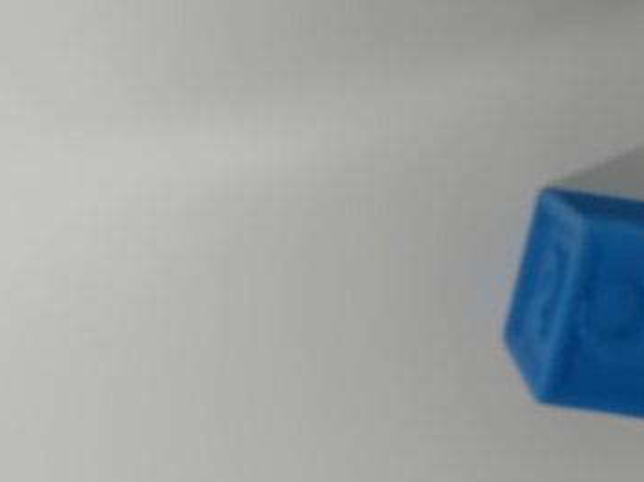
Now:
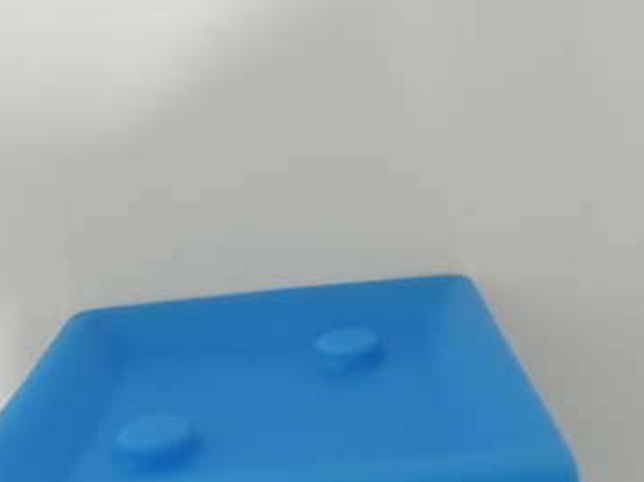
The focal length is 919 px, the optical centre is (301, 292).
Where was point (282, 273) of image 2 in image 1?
[633, 191]
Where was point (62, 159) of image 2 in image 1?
[566, 123]
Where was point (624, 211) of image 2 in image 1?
out of view
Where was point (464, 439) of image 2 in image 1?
out of view
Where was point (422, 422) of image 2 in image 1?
out of view
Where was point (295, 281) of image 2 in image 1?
[637, 195]
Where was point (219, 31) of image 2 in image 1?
out of view
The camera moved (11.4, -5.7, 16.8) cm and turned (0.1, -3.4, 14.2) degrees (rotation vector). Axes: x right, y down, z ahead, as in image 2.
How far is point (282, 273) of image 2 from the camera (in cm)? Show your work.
Same point in image 1: (633, 191)
Lens distortion: small
Corrected for the turn = (633, 191) rotated by (-0.1, 3.4, -14.2) degrees = (660, 103)
Shift in x = 660 - 282 = 378 px
Pixels from centre = 660 - 301 = 359 px
Depth = (focal length × move right - pixels from centre × move ahead) / shift = (919 × 11.4 - 359 × 16.8) / 378 = (10476.6 - 6031.2) / 378 = 4445.4 / 378 = 11.8 cm
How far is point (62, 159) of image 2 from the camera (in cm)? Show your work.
Same point in image 1: (566, 123)
Lens distortion: small
Corrected for the turn = (566, 123) rotated by (-0.1, 3.4, -14.2) degrees = (575, 54)
Shift in x = 575 - 62 = 513 px
Pixels from centre = 575 - 301 = 274 px
Depth = (focal length × move right - pixels from centre × move ahead) / shift = (919 × 11.4 - 274 × 16.8) / 513 = (10476.6 - 4603.2) / 513 = 5873.4 / 513 = 11.4 cm
